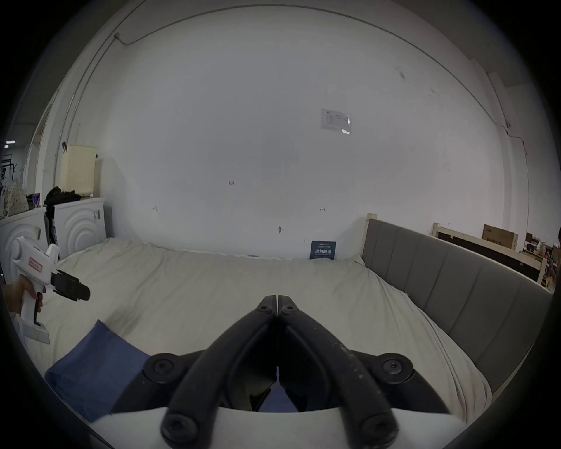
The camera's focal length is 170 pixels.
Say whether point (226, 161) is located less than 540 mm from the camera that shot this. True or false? False
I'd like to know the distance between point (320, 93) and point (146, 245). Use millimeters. 1669 mm
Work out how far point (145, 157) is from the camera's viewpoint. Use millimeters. 966 mm
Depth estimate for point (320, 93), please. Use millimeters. 932 mm
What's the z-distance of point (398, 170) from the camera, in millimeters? 1045 mm
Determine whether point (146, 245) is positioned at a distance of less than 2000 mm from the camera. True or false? True
